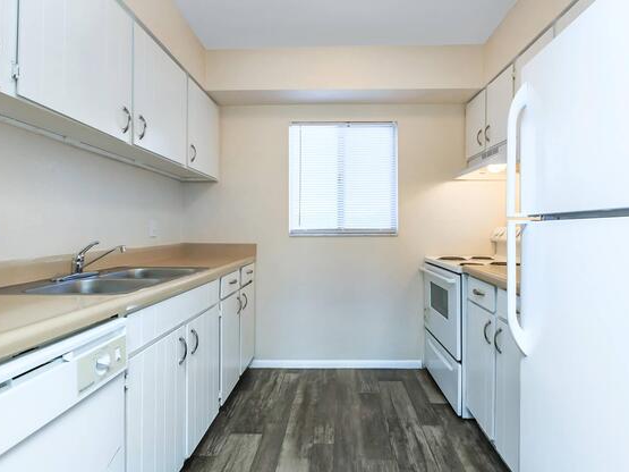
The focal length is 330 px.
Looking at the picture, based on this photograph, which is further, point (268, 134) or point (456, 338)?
point (268, 134)

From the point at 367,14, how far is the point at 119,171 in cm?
182

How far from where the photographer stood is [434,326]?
2.48 m

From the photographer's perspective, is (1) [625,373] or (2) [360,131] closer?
(1) [625,373]

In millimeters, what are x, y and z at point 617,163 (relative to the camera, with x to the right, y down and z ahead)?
(603, -143, 650)

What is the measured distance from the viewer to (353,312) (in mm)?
2824

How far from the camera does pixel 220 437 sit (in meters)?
1.88

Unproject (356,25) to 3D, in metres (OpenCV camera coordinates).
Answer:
(0.28, -1.41, 2.24)

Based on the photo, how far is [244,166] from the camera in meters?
2.87

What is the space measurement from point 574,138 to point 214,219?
8.41 ft

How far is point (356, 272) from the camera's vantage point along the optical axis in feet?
9.28

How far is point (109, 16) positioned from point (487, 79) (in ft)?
7.62

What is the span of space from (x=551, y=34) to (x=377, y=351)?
2.38 m

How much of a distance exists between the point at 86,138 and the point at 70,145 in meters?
0.12

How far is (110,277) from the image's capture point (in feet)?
5.52

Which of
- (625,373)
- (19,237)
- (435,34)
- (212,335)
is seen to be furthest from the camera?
(435,34)

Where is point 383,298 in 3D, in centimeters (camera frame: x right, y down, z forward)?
(59, 53, 281)

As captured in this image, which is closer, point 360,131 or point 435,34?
point 435,34

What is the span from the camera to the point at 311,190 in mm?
2869

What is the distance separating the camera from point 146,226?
2.29 meters

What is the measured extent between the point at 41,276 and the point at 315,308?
6.16ft

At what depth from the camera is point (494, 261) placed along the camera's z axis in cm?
240

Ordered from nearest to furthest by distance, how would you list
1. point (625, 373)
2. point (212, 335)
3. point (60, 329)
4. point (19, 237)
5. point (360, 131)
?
1. point (625, 373)
2. point (60, 329)
3. point (19, 237)
4. point (212, 335)
5. point (360, 131)
